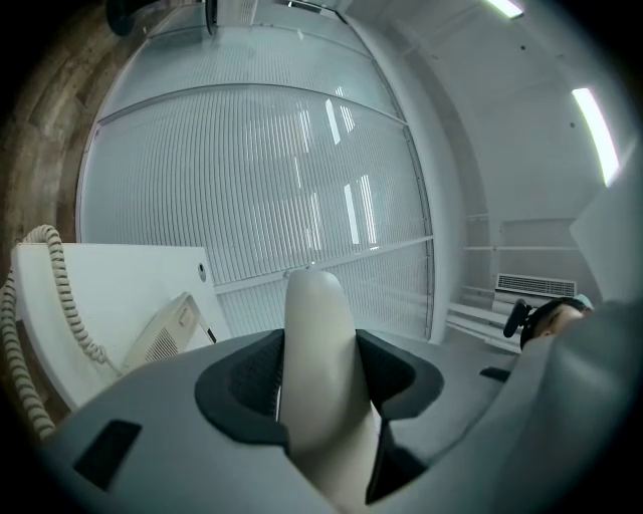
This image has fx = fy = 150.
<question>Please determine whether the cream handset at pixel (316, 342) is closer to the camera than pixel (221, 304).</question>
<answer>Yes.</answer>
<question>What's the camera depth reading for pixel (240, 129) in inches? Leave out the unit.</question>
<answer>21.8</answer>
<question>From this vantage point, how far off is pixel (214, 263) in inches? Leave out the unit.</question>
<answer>21.8</answer>
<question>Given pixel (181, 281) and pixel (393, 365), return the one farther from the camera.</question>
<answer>pixel (181, 281)</answer>
